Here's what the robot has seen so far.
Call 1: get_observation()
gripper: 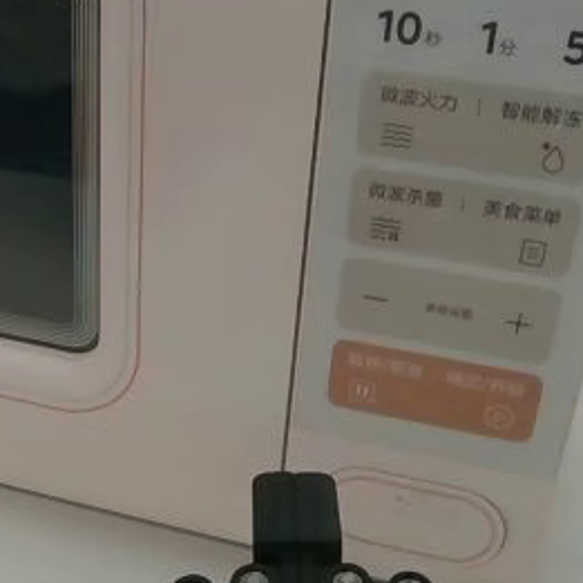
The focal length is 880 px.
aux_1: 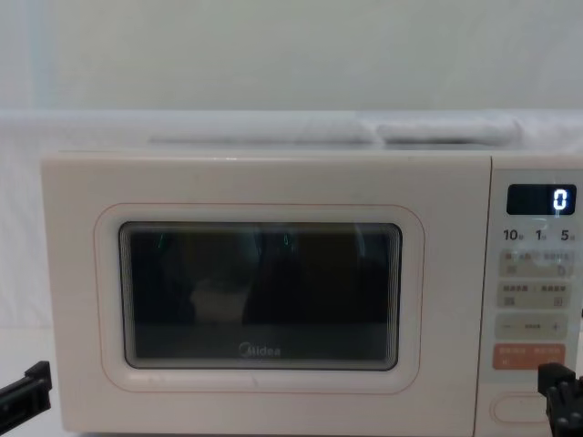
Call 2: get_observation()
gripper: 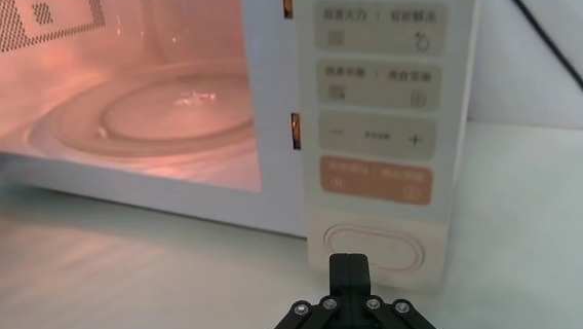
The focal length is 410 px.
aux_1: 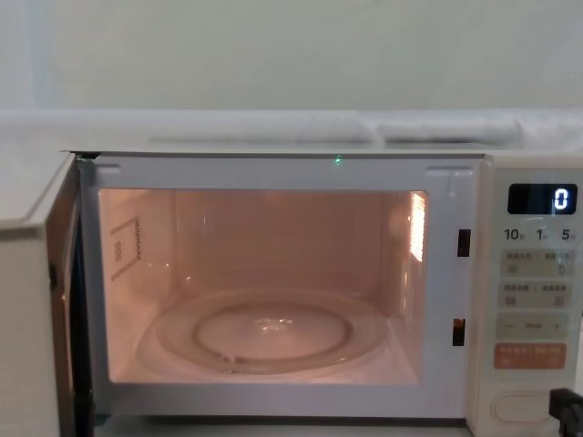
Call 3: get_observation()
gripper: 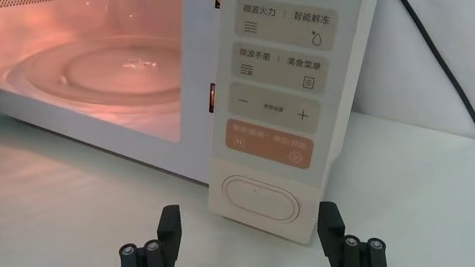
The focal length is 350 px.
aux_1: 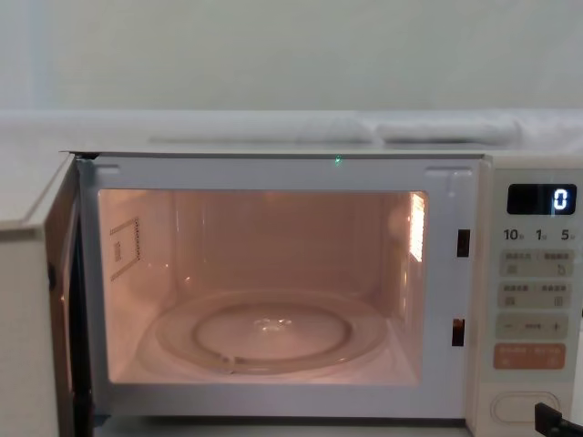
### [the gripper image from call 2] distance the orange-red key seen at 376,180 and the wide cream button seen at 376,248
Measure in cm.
4.7 centimeters

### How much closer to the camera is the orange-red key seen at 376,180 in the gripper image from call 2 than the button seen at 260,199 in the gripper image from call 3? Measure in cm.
3.7 centimeters

